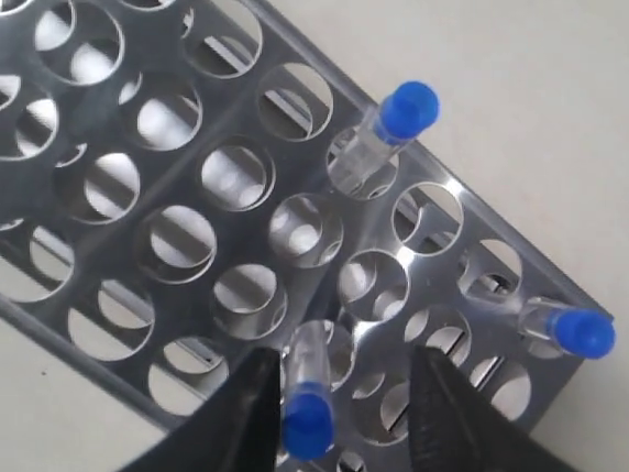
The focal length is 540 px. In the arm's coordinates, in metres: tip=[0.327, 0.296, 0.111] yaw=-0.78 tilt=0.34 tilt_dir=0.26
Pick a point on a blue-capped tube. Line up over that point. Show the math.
Blue-capped tube: at (583, 332)
Going straight down, the gripper lands at: (324, 343)
Offset right in the image ≈ 0.065 m
Offset up in the image ≈ 0.008 m
Image right, in the arm's axes = (cos(yaw), sin(yaw)) = (cos(-0.78), sin(-0.78)) = (0.711, -0.703)
Image up, in the arm's axes = (-sin(yaw), cos(yaw)) = (0.703, 0.711)
Move = offset right * image right + offset up * image up = 0.065 * (0.711, -0.703) + 0.008 * (0.703, 0.711) = (0.052, -0.040) m
Goal = tip + move = (0.327, 0.296) + (0.052, -0.040) = (0.379, 0.256) m
Length of the move = sqrt(0.052^2 + (-0.040)^2) = 0.066 m
Lined up before the move (within 0.02 m)? 0.066 >= 0.02, so no
